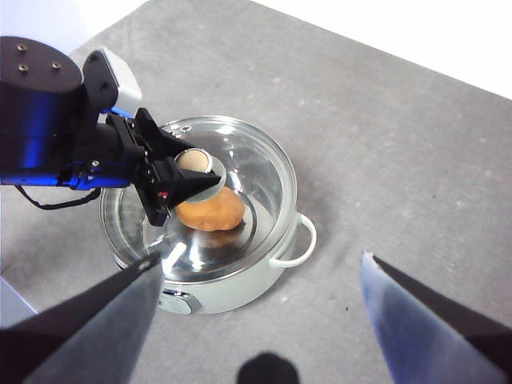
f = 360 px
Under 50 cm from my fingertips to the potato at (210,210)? yes
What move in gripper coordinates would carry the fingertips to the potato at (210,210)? left: 6.6 cm / down: 12.0 cm / forward: 30.9 cm
